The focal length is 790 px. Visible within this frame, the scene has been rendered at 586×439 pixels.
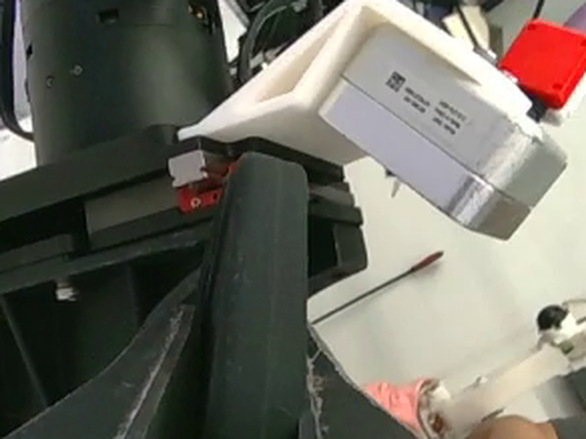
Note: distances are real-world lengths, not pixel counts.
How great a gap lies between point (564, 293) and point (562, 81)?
2.168m

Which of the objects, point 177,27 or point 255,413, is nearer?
point 255,413

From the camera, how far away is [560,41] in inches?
7.33

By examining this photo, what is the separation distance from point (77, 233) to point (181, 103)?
1.66 inches

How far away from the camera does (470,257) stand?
240.5 cm

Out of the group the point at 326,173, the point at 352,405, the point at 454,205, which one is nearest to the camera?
the point at 352,405

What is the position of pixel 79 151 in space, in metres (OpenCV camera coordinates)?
(-0.050, -0.016, 0.182)

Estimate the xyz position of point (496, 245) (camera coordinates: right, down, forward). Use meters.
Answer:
(0.605, 0.078, 2.371)

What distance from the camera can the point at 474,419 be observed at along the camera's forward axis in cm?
108.9

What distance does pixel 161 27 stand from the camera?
0.204 meters

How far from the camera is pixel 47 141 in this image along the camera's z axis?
202 millimetres

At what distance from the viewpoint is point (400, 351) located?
2440 millimetres

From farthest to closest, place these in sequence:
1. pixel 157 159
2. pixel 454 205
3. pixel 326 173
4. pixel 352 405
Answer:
pixel 326 173 → pixel 157 159 → pixel 454 205 → pixel 352 405

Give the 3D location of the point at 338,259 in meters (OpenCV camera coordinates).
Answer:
(0.011, 0.010, 0.204)

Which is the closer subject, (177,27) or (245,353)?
(245,353)

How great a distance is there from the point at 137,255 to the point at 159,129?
0.098 ft

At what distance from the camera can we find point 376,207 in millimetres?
2633

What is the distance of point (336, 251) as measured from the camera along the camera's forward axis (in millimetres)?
203

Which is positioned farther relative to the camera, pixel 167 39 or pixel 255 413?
pixel 167 39

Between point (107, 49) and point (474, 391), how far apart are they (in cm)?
100.0

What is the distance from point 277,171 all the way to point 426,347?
2.344 metres

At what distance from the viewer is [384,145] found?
0.155 meters

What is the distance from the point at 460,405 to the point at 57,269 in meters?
0.997
